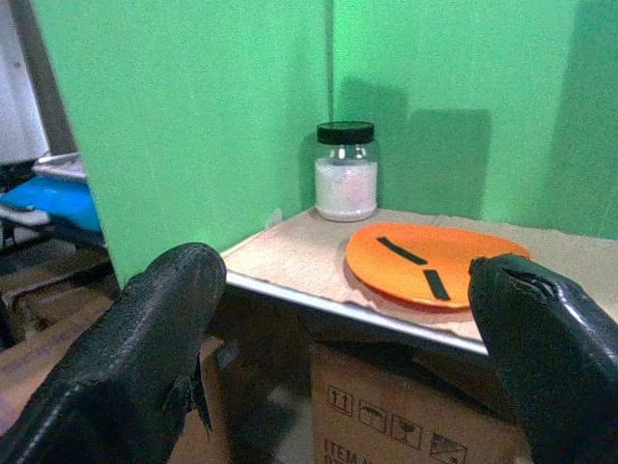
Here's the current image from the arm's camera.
(1) Compute the depth of the orange plate at pixel (435, 264) in camera coordinates. Report lengths in centimeters. Number only.
Solution: 49.8
(2) The point at (129, 161) is it farther from camera than the point at (481, 195)? (yes/no)
Solution: no
(3) So how far away from us is the point at (248, 40) in this picture in centimeters? Number only.
Solution: 52.9
(4) Tell me: the point at (367, 293) or the point at (377, 127), which is nearer the camera?
Solution: point at (367, 293)
(5) Need depth of the point at (70, 270) from the camera. Report lengths in centimeters. Number only.
Solution: 106.9
(6) What is the direct line distance between the orange plate at pixel (435, 264) and the point at (70, 270) in centimeters? Number only.
Solution: 99.6
(7) Please report the distance between the lens and the point at (410, 404). Report lengths in centimeters. Number only.
Solution: 57.3
